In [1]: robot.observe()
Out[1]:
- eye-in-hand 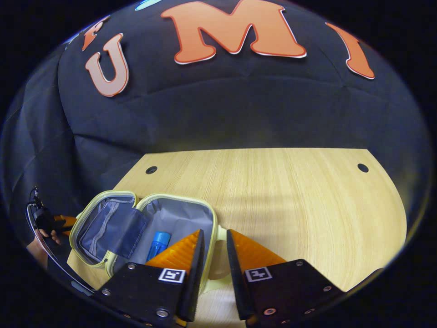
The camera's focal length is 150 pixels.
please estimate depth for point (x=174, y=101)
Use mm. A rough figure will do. The estimated depth of point (x=174, y=101) from the camera is 448 mm.
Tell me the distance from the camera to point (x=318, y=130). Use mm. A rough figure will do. The picture puts point (x=318, y=130) at a depth of 438 mm.
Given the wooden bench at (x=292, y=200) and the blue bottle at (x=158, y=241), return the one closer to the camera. Between the wooden bench at (x=292, y=200) and the blue bottle at (x=158, y=241), the lens is nearest to the blue bottle.
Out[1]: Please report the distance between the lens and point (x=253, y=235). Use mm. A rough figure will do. The z-distance from the camera to point (x=253, y=235) is 285 mm.
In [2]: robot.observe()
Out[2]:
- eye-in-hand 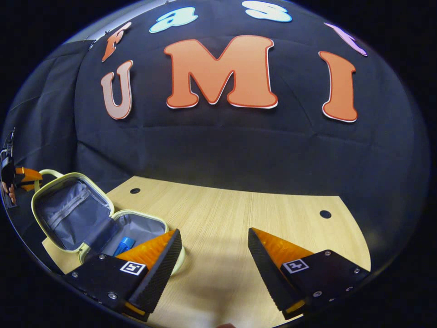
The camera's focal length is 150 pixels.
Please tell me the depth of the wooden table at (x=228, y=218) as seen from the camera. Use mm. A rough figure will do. The distance between the lens and the wooden table at (x=228, y=218) is 461 mm.
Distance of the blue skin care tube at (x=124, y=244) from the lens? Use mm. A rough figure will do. The camera is separated from the blue skin care tube at (x=124, y=244) by 286 mm.
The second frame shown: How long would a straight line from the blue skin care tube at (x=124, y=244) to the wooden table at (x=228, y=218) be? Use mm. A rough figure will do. A straight line from the blue skin care tube at (x=124, y=244) to the wooden table at (x=228, y=218) would be 335 mm long.
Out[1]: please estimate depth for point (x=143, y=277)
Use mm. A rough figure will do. Along the camera's viewing axis, point (x=143, y=277) is 52 mm out.
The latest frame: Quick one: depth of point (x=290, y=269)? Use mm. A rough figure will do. The depth of point (x=290, y=269) is 59 mm.
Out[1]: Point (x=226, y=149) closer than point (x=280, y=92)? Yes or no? No
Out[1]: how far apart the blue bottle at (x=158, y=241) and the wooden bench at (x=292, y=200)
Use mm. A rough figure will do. In the real scene, the blue bottle at (x=158, y=241) and the wooden bench at (x=292, y=200) are separated by 336 mm, point to point.
